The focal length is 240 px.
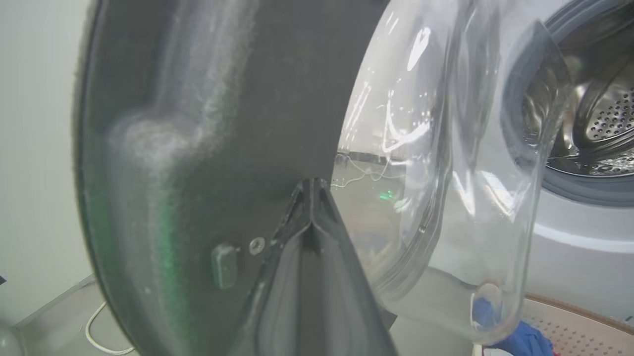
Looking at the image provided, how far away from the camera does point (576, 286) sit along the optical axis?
1.444 feet

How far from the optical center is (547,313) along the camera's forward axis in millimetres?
419

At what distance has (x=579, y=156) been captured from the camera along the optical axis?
1.286 ft

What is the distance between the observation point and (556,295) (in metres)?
0.468

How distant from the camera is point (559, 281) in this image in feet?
1.489

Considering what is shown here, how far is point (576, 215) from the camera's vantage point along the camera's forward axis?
1.335 ft

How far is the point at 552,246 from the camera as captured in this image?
1.424ft

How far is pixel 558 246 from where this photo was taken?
428 mm

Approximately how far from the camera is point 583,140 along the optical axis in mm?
381
